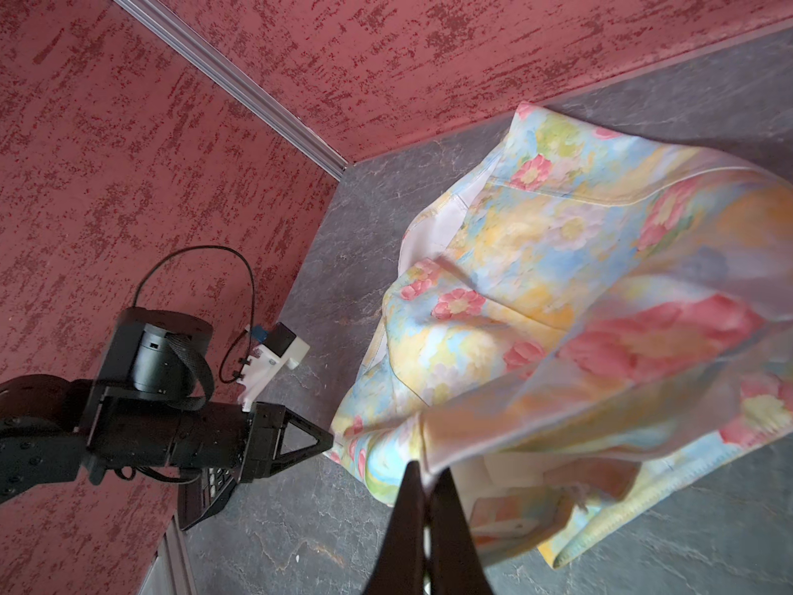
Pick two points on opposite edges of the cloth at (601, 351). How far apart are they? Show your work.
True size ≈ 36.2 cm
Opposite edges: (405, 235), (760, 445)
Size in the image = √((760 - 405)² + (445 - 235)²) = 412 px
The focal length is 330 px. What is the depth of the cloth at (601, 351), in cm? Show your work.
Depth = focal length × true size / size in the image = 330 × 36.2 / 412 = 29.0 cm
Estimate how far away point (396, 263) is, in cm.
47.6
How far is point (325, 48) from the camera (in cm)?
49.2
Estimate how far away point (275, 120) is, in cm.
67.8
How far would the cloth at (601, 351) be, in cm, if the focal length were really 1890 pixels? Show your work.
Depth = focal length × true size / size in the image = 1890 × 36.2 / 412 = 166.1 cm
